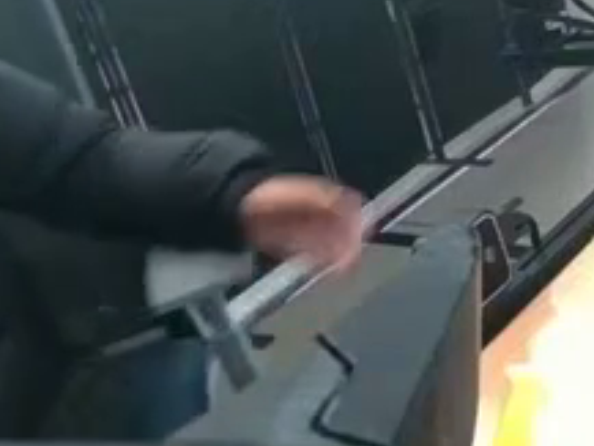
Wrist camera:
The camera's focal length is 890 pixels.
Prompt: How far into the scene is the spot at <266, 116>, counting from the camera? I need it in centimeters. No need to be exact. Write numbers in words.
Response: One hundred fifty-two centimetres

Prompt: How far into the scene is the spot at <310, 45>, counting from the camera? I need it in centimeters. No need to be exact. Write numbers in words.
Response: One hundred fifty-seven centimetres

Prompt: How far into the scene is the spot at <357, 392>, counting from the camera? I need it in centimeters. No need to be exact. Write numbers in words.
Response: Seven centimetres

Prompt: How far into the scene is the spot at <214, 77>, counting from the camera? I need it in centimeters. No need to be exact. Write numbers in words.
Response: One hundred forty-six centimetres

Prompt: How far into the scene is the spot at <357, 414>, counting from the camera? I need it in centimeters. No need to be exact. Write numbers in words.
Response: Seven centimetres

